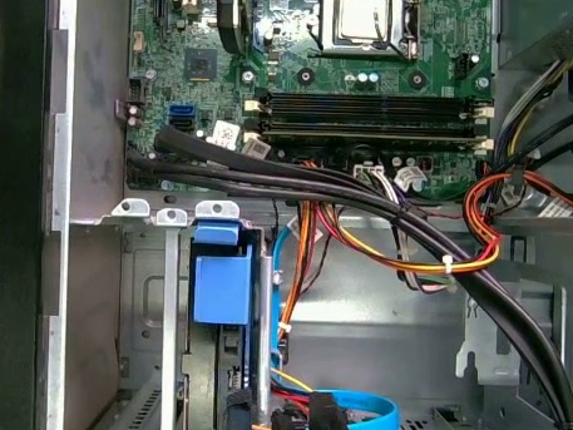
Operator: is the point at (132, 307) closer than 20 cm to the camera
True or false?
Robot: False
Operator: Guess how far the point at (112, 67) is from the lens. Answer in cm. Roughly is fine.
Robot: 30 cm
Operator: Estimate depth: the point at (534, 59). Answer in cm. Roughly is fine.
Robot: 33 cm
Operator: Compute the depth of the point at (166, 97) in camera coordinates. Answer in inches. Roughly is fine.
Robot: 13 in
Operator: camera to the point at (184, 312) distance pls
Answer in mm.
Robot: 200 mm
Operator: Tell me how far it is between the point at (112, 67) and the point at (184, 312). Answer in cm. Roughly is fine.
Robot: 18 cm
